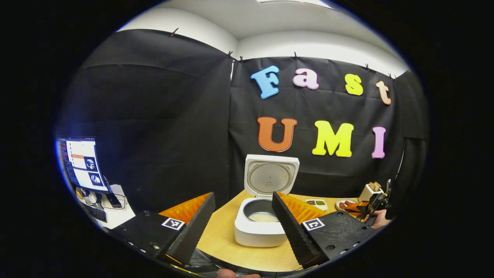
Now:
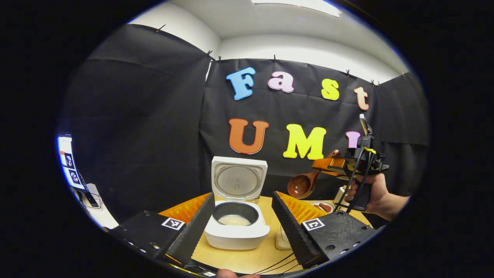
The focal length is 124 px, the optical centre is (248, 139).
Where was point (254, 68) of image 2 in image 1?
[277, 66]
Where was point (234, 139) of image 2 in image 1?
[263, 137]
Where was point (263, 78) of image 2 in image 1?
[287, 75]
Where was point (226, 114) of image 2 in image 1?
[254, 113]
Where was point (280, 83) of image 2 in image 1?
[304, 80]
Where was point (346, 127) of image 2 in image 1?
[372, 123]
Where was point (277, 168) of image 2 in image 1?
[306, 166]
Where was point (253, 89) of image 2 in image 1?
[279, 87]
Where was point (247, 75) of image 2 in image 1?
[272, 73]
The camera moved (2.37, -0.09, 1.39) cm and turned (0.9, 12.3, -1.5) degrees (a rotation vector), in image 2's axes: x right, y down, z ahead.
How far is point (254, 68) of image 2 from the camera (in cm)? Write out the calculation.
In image 1: (277, 66)
Lens distortion: too large to triangulate
Depth by eye ≈ 93.1 cm
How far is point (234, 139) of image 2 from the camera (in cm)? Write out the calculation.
In image 1: (263, 137)
Lens distortion: small
Without the rotation = (263, 137) rotated by (-0.9, -12.3, 1.5) degrees = (236, 139)
Shift in x = 236 - 234 = 2 px, too small to triangulate
Depth by eye ≈ 95.4 cm
